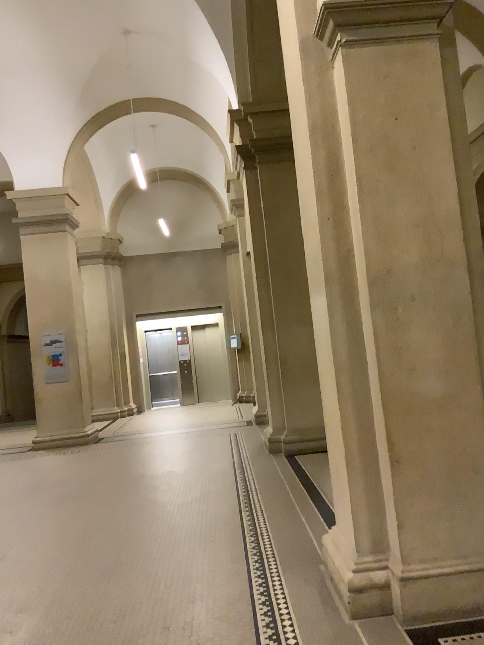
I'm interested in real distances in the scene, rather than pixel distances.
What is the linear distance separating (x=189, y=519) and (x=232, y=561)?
1088 millimetres

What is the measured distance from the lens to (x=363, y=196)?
2836 mm

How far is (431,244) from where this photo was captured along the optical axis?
2.84 metres

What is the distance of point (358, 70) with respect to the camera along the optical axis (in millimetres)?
2885

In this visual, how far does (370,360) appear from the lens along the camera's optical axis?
9.39 feet

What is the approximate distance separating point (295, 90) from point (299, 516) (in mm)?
3281

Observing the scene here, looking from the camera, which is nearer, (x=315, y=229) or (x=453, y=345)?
(x=453, y=345)

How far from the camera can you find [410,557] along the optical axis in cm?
275

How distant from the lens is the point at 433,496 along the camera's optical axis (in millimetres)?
2760

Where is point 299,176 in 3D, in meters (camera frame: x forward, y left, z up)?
(3.17, -0.35, 0.82)

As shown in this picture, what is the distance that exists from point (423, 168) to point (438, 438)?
1.42 m

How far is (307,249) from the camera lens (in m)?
3.12

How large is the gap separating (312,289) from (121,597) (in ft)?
7.30

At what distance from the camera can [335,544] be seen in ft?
10.5

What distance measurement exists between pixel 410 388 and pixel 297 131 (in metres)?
1.64

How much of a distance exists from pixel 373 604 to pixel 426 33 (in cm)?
305

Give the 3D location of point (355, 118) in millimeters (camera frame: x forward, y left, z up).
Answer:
(2867, -612, 1054)

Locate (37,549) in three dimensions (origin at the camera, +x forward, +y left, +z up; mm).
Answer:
(4250, 1609, -1853)

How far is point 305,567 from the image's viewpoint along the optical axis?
348 cm

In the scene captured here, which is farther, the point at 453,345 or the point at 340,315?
the point at 340,315
